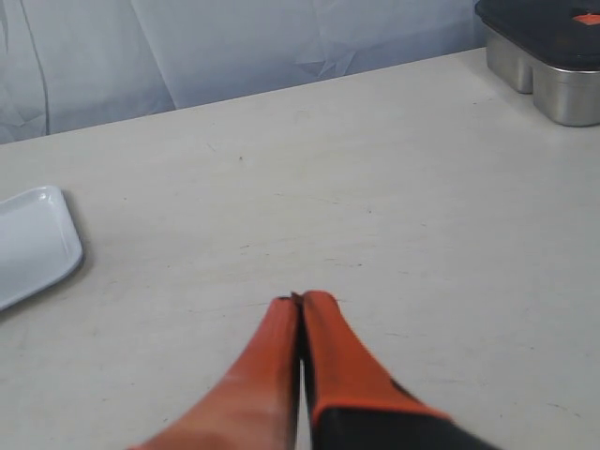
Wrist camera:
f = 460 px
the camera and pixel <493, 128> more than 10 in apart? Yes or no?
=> Yes
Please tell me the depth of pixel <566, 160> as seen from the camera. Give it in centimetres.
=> ~41.3 cm
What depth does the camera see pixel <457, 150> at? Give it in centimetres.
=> ~45.7 cm
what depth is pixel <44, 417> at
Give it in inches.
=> ~12.0 in
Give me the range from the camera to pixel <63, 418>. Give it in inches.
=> ~11.9 in
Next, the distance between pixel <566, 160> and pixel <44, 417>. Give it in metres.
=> ~0.454 m
